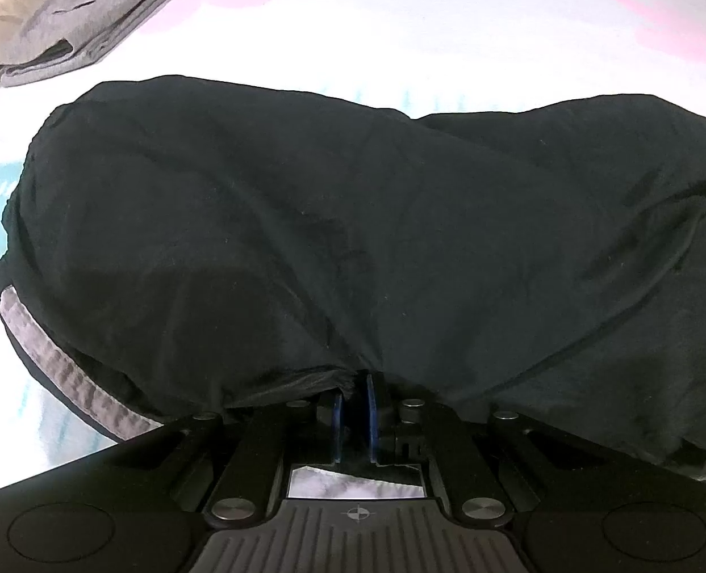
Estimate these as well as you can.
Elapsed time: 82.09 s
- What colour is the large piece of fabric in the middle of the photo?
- It is black.
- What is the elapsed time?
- 82.09 s
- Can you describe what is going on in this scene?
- A gripper at the bottom of the view is at the edge of a dark, wrinkled piece of fabric. The fabric lies on a pale, softly patterned cloth surface, and part of a grey cloth item shows in the top left corner.
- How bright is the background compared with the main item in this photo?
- The background is very bright and looks washed out, while the main item is dark.
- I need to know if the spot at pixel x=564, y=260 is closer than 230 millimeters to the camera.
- Yes
